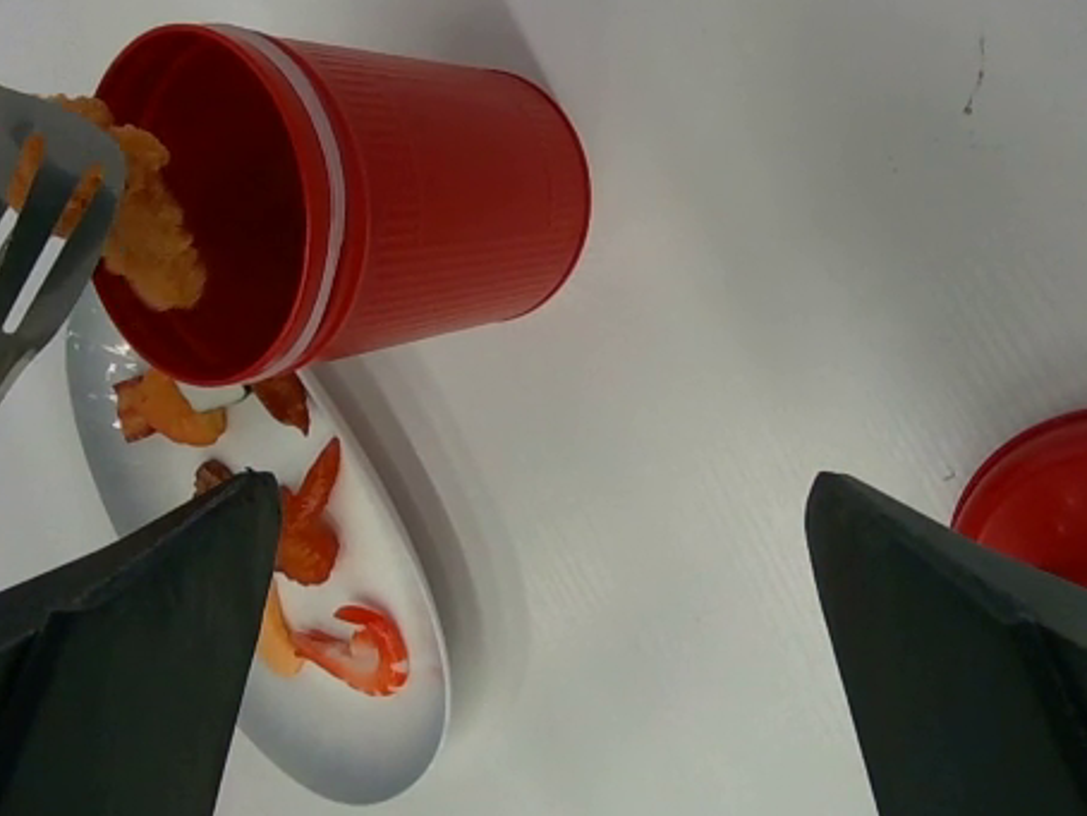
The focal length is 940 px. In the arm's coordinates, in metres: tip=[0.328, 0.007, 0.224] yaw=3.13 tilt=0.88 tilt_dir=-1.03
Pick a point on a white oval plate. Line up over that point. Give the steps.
White oval plate: pixel (357, 750)
Going straight down, the gripper lands at: (870, 344)
Offset right in the image ≈ -0.240 m
Offset up in the image ≈ -0.223 m
Image right, in the arm's axes = (cos(yaw), sin(yaw)) = (cos(3.13), sin(3.13)) = (-1.000, 0.012)
Image up, in the arm's axes = (-sin(yaw), cos(yaw)) = (-0.012, -1.000)
Move = offset right · image right + offset up · image up = -0.240 · (-1.000, 0.012) + (-0.223) · (-0.012, -1.000) = (0.243, 0.220) m
Target = tip + move = (0.328, 0.007) + (0.243, 0.220) = (0.571, 0.227) m
Distance to move = √(0.243² + 0.220²) = 0.328 m
Lined up to begin with (within 0.02 m)? 0.328 ≥ 0.02, so no
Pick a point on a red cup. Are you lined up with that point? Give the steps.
Red cup: pixel (379, 199)
Going straight down, the gripper lands at: (870, 344)
Offset right in the image ≈ -0.104 m
Offset up in the image ≈ 0.049 m
Image right, in the arm's axes = (cos(yaw), sin(yaw)) = (cos(3.13), sin(3.13)) = (-1.000, 0.012)
Image up, in the arm's axes = (-sin(yaw), cos(yaw)) = (-0.012, -1.000)
Move = offset right · image right + offset up · image up = -0.104 · (-1.000, 0.012) + 0.049 · (-0.012, -1.000) = (0.103, -0.050) m
Target = tip + move = (0.328, 0.007) + (0.103, -0.050) = (0.431, -0.043) m
Distance to move = √(0.103² + (-0.050)²) = 0.114 m
Lined up (within 0.02 m)? 0.114 ≥ 0.02, so no
